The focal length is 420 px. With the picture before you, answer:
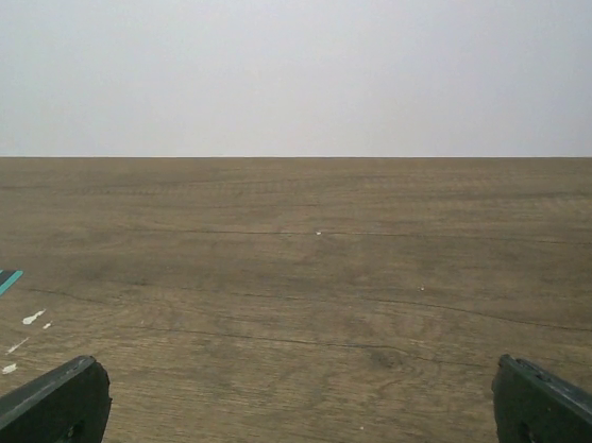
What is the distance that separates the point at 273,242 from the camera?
1.162 feet

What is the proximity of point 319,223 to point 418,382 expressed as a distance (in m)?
0.179

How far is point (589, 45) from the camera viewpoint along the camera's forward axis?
1.341 ft

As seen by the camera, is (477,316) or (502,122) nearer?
(477,316)

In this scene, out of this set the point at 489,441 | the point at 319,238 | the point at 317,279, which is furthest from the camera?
the point at 319,238

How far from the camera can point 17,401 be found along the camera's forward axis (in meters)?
0.069

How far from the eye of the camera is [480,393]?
0.726 ft

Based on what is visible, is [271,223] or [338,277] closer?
[338,277]

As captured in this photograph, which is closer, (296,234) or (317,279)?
(317,279)

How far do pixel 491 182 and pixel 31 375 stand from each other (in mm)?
426

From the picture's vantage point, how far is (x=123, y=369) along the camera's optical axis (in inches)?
9.75

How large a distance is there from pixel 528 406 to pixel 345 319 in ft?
0.645

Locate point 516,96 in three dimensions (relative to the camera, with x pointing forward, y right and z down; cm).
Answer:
(44.2, 23.4, -13.3)

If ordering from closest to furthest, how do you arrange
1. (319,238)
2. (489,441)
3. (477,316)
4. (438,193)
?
(489,441) < (477,316) < (319,238) < (438,193)

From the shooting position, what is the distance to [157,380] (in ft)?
0.786

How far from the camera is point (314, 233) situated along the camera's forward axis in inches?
14.33

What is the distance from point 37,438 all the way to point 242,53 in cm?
44.6

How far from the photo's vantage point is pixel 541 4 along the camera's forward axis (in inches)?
15.62

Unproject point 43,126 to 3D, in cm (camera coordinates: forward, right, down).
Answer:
(53.7, -32.9, -12.3)

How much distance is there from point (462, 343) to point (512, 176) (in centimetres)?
25.3

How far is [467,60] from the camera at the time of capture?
431 mm

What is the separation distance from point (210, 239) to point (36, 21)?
1.119ft

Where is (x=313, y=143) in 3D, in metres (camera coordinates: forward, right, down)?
(0.500, 0.020, -0.093)
